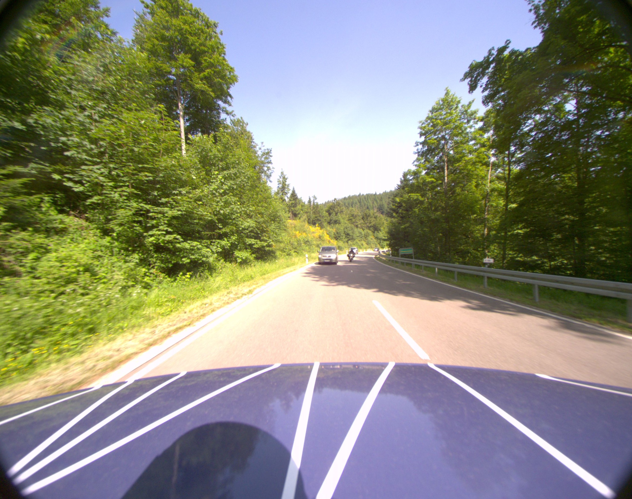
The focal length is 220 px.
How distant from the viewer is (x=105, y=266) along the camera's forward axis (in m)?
7.16

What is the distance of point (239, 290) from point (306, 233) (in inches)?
1811

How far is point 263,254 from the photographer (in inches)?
765

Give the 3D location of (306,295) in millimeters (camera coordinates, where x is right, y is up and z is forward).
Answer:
(-409, -1593, 8090)

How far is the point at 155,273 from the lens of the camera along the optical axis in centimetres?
865

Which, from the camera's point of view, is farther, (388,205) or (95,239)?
(388,205)

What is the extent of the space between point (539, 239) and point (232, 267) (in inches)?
644

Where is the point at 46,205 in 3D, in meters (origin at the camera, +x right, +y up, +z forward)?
(-8.74, 1.50, 7.16)

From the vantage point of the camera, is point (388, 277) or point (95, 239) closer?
point (95, 239)

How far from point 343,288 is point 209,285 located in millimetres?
5735

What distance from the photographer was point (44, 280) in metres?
4.93

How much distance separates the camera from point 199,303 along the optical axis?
27.6ft

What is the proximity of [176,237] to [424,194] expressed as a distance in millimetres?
26435

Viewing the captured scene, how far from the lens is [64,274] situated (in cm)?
626

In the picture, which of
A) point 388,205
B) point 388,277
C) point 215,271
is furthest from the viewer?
point 388,205

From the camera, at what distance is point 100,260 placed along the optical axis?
7.69 m

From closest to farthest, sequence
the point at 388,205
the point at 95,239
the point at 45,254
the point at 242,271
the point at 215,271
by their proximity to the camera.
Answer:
the point at 45,254, the point at 95,239, the point at 215,271, the point at 242,271, the point at 388,205

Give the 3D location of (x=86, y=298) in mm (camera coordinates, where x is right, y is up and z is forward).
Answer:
(-5670, -1140, 5455)

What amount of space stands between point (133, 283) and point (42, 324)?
260cm

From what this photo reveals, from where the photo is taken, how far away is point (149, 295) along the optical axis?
7.72 meters

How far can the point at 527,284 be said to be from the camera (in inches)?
251

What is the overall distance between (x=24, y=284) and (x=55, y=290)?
769mm

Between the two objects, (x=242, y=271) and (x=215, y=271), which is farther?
(x=242, y=271)
